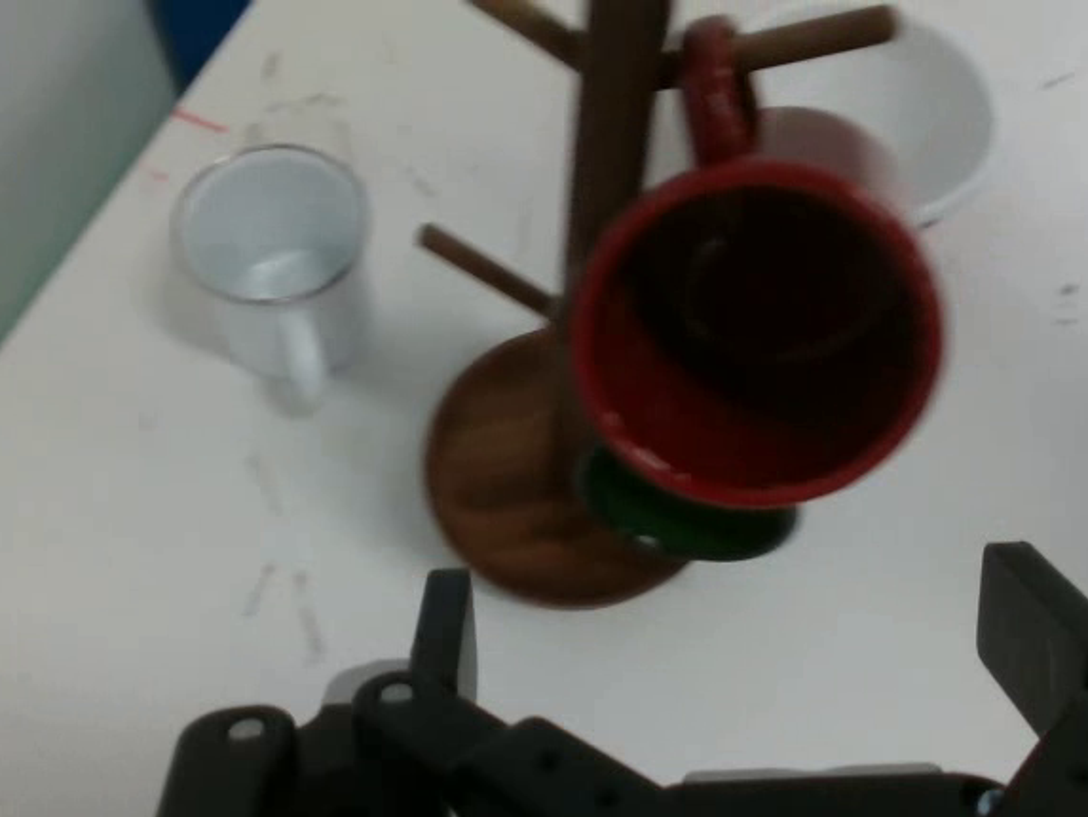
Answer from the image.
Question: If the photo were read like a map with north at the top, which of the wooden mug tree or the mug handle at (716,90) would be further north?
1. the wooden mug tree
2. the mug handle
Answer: 2.

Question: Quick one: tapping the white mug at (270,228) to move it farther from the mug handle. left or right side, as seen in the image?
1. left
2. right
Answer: 2.

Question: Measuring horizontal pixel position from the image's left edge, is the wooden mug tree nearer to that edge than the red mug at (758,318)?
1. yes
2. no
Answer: 1.

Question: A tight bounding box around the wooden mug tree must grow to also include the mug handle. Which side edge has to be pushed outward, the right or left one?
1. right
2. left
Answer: 1.

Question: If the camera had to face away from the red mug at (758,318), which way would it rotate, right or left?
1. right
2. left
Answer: 2.

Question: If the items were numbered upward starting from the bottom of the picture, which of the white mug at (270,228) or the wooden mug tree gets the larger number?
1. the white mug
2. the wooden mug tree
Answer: 1.

